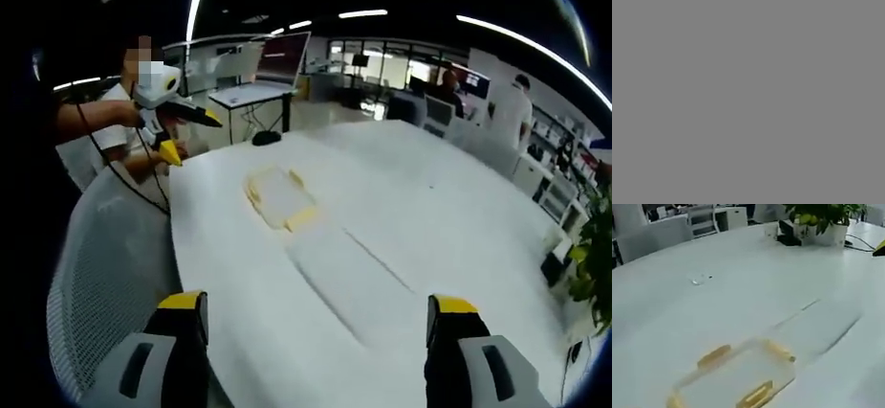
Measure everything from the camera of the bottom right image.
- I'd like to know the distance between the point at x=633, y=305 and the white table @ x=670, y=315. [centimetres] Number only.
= 16.1
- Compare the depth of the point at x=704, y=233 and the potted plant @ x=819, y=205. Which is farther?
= point at x=704, y=233
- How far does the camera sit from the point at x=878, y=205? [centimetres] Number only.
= 376.9
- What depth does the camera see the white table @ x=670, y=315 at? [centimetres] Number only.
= 45.6
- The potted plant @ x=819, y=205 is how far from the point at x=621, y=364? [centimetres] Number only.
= 88.2
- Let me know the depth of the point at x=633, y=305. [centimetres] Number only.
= 51.7
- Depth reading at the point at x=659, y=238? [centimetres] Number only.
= 105.5
